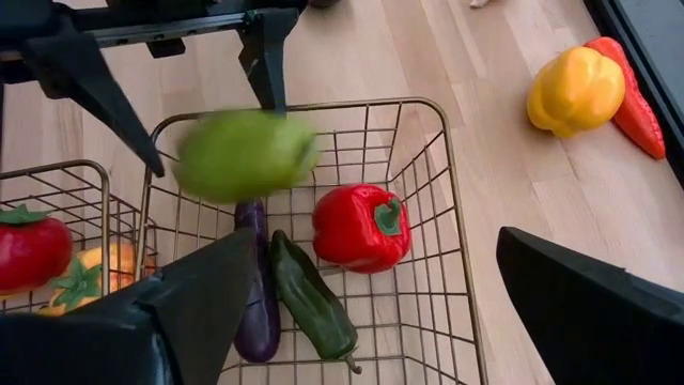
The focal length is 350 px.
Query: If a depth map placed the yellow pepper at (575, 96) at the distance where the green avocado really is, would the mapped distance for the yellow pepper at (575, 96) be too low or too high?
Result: too low
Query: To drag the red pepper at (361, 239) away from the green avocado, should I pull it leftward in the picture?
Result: no
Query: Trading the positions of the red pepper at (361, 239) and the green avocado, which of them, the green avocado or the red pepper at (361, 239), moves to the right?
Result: the green avocado
